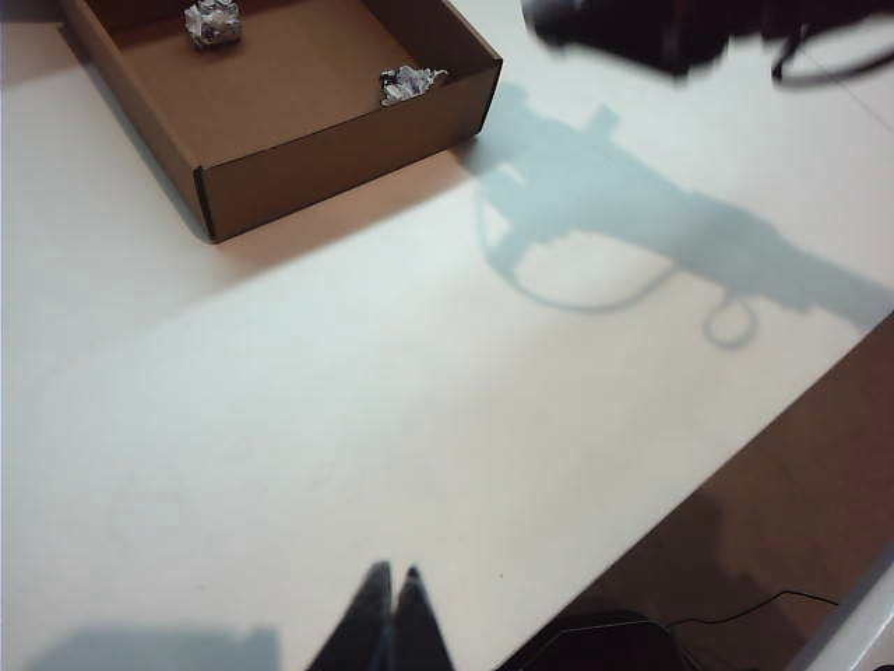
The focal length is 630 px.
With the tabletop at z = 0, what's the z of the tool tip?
231 mm
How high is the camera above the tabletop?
333 mm
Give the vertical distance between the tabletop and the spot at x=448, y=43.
40 mm
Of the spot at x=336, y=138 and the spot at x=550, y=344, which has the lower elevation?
the spot at x=550, y=344
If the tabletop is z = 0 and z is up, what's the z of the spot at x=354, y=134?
50 mm
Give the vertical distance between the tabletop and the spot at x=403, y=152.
17 mm
